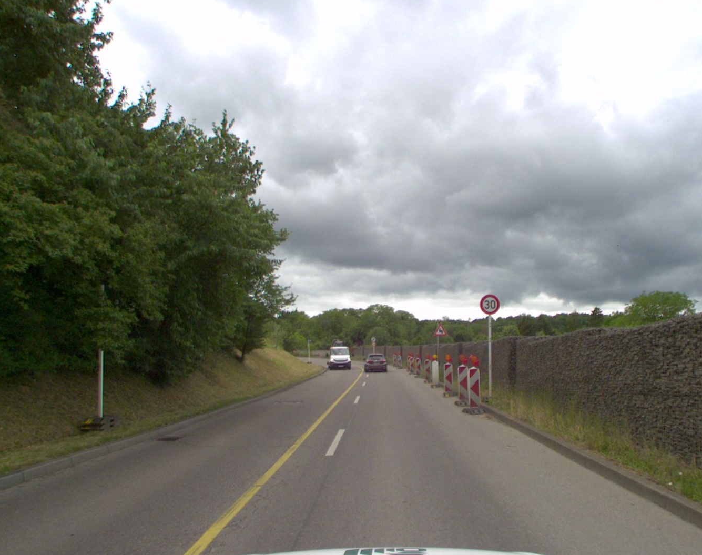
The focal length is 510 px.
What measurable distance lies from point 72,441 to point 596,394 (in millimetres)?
9213

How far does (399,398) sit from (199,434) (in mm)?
8958

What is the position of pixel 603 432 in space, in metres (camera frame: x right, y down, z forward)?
(4.03, 2.41, 7.66)

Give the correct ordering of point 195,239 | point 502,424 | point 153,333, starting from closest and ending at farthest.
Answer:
point 502,424 < point 195,239 < point 153,333

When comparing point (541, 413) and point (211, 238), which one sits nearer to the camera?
point (541, 413)

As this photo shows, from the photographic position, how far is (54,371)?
441 inches

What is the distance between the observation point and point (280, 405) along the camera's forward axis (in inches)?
649

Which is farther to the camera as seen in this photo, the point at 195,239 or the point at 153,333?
the point at 153,333

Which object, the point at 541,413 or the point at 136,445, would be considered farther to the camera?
the point at 541,413

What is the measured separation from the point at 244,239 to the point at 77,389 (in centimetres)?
533

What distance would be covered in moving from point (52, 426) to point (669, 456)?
10.3 metres

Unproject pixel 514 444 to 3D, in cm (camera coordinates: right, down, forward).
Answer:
(284, 283, 838)

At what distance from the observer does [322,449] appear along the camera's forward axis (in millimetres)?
8345

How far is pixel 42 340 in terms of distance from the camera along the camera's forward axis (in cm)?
1052

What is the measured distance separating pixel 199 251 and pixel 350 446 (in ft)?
22.6

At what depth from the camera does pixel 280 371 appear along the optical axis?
3426cm

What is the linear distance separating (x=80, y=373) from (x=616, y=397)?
12.1m

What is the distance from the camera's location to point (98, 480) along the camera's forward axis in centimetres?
644

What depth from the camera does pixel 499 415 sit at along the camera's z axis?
11764 mm

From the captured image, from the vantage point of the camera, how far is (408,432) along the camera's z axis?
10.1 metres

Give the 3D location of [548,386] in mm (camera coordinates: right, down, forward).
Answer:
(4619, 2506, 11462)

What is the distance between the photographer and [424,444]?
862 cm

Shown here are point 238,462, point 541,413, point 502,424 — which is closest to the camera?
point 238,462
